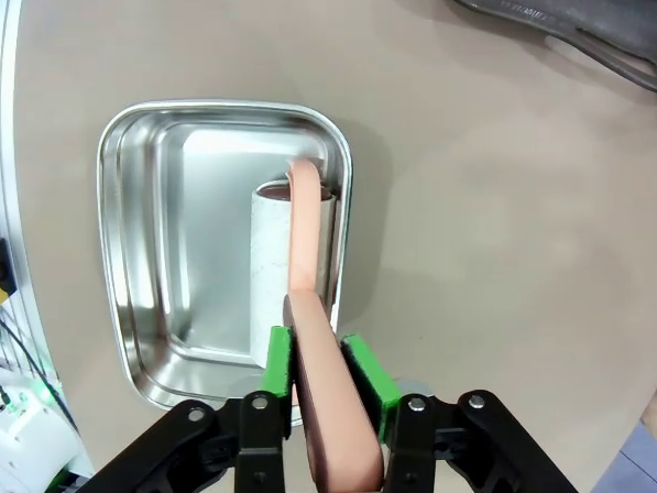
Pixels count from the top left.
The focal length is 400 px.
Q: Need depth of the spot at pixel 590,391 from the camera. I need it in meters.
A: Depth: 0.289 m.
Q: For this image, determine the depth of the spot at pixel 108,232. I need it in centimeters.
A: Roughly 19.1 cm.
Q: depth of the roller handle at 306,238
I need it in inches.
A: Close to 7.0 in.
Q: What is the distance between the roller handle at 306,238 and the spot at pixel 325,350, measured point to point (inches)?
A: About 2.3 in apart.
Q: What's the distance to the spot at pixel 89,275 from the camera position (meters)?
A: It's about 0.259 m away.
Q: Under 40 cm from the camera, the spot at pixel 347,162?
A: yep
